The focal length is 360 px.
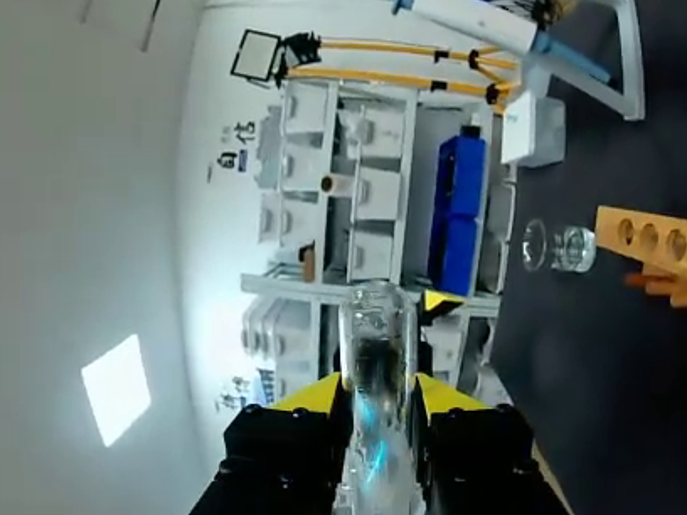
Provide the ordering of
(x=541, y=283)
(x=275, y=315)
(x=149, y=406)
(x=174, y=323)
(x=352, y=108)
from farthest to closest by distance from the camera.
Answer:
(x=174, y=323) → (x=149, y=406) → (x=275, y=315) → (x=352, y=108) → (x=541, y=283)

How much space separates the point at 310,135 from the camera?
1895 mm

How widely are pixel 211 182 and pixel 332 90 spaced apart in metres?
1.238

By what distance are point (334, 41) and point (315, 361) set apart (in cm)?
190.0

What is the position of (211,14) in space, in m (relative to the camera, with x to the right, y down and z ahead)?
(-1.122, -1.922, 2.223)

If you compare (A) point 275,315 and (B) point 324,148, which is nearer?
(B) point 324,148

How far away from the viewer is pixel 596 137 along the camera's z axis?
1.167ft

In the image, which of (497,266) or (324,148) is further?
(497,266)

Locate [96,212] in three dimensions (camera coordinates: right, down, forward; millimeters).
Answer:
(-1459, -246, 1709)

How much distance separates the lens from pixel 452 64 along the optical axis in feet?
6.662

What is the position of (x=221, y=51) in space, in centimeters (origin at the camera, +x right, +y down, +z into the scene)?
(-97.6, -155.6, 228.0)

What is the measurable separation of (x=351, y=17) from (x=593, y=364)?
8.383 feet

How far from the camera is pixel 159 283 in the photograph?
2.467 meters

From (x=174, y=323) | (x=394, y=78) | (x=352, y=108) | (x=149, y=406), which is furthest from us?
(x=174, y=323)

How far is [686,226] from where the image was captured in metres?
0.138

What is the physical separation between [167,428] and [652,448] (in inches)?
127.46

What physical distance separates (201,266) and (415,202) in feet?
5.526

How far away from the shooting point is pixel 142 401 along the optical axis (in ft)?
7.109

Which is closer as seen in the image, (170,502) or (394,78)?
(394,78)

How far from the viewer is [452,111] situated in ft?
7.096

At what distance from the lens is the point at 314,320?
6.616ft

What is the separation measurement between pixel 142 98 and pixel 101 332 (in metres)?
1.499

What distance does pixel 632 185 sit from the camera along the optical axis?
28.6cm
